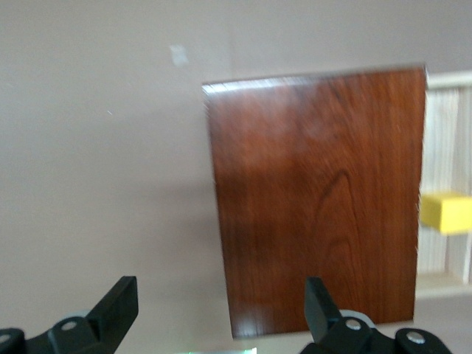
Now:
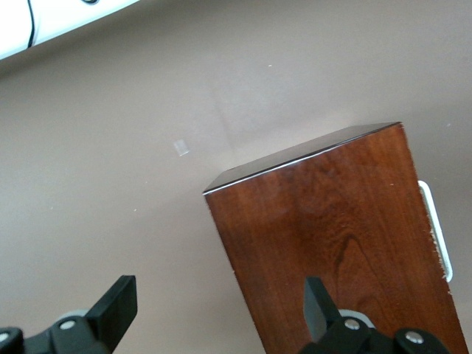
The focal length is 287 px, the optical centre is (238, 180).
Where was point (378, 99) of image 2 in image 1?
[391, 64]
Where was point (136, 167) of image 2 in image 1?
[122, 65]
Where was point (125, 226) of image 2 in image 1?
[93, 128]
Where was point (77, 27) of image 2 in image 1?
out of view
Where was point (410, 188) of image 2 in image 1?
[414, 137]
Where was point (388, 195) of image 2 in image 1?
[391, 139]
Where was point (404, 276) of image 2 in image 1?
[381, 225]
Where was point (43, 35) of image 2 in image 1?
out of view
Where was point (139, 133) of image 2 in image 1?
[135, 27]
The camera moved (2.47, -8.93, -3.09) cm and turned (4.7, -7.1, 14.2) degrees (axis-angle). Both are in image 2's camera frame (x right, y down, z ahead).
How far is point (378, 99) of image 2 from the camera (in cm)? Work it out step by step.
Same point in image 1: (391, 64)
Lens distortion: small
Corrected for the turn = (391, 64) rotated by (-4.7, 7.1, -14.2) degrees = (401, 44)
Disparity in y = 44 - 99 = -55 px
Pixels from centre = 44 - 180 = -136 px
Depth = (focal length · move down - pixels from centre · move ahead) / disparity = (287 · (-8.93) - (-136) · (-3.09)) / (-55) = (-2562.91 - 420.24) / (-55) = -2983.15 / (-55) = 54.2 cm
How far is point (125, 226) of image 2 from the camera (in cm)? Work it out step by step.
Same point in image 1: (93, 128)
Lens distortion: small
Corrected for the turn = (93, 128) rotated by (-4.7, 7.1, -14.2) degrees = (131, 184)
Disparity in y = 184 - 226 = -42 px
Pixels from centre = 184 - 180 = 4 px
Depth = (focal length · move down - pixels from centre · move ahead) / disparity = (287 · (-8.93) - 4 · (-3.09)) / (-42) = (-2562.91 - (-12.36)) / (-42) = -2550.55 / (-42) = 60.7 cm
